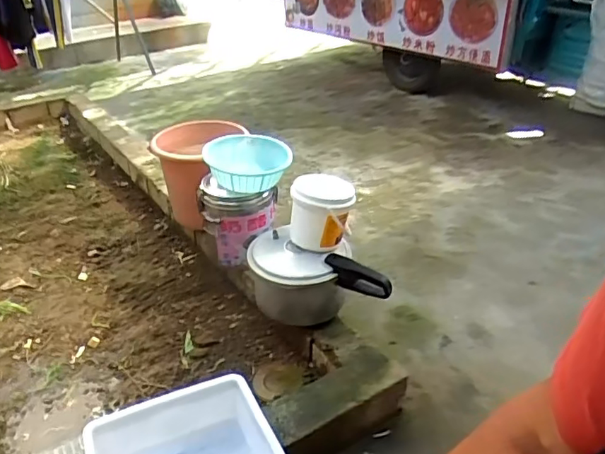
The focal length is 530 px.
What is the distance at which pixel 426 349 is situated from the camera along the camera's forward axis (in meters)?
1.67

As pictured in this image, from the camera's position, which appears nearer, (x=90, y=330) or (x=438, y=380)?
(x=438, y=380)

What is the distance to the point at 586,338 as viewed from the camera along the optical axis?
28.7cm

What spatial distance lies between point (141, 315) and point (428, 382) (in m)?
0.95

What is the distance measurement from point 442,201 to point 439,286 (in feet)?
2.17

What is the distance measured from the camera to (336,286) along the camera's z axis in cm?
148.1

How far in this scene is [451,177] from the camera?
9.032 feet

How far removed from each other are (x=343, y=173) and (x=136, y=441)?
198.6 centimetres

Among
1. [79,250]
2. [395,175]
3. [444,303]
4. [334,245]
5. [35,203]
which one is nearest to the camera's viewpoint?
[334,245]

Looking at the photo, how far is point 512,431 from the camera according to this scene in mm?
347

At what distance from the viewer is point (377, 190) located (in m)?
2.66

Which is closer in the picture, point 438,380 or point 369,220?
point 438,380

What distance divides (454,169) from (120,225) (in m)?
1.72

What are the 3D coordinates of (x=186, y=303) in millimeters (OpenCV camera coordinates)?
(-413, 272, 1856)

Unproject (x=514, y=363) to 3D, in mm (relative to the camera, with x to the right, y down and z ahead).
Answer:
(604, 394, 1587)

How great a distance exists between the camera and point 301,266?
1.47m

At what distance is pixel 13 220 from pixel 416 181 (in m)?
1.96

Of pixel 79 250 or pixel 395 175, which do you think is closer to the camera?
pixel 79 250

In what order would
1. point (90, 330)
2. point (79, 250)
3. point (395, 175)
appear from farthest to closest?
point (395, 175)
point (79, 250)
point (90, 330)

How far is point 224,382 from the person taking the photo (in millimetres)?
1229

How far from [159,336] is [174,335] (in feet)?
0.17

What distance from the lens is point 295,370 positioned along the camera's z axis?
153.6cm

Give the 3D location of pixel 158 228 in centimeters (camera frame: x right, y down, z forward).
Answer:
(-65.2, 0.8, 234.7)
